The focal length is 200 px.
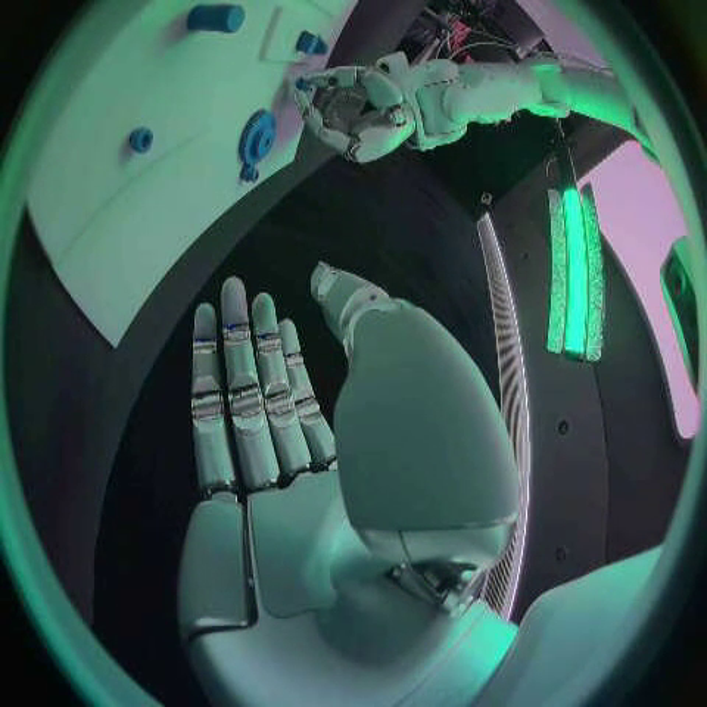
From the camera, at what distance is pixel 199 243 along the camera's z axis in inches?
8.01

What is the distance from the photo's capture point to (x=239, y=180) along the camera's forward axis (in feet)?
0.66

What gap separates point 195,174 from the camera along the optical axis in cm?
12.7

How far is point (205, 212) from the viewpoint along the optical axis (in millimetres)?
174

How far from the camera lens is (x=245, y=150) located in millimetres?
165
